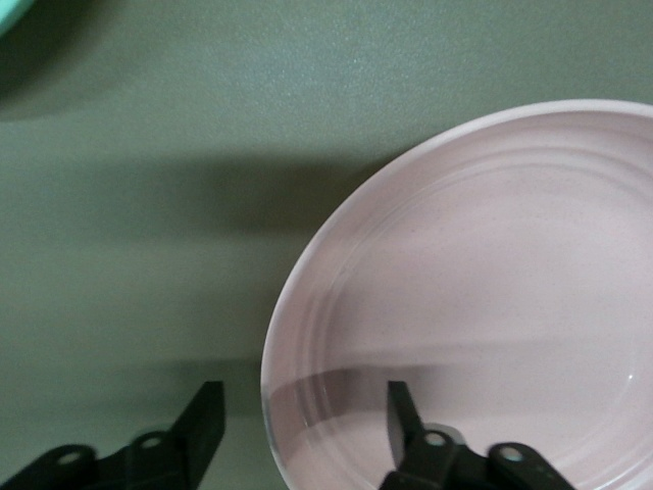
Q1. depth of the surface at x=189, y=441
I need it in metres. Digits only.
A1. 0.120

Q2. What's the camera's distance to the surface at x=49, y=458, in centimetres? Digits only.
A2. 10.2

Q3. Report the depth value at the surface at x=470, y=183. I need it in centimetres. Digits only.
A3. 13.7

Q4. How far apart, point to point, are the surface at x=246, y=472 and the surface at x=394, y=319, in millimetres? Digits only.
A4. 101

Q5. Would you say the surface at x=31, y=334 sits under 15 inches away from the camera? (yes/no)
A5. Yes

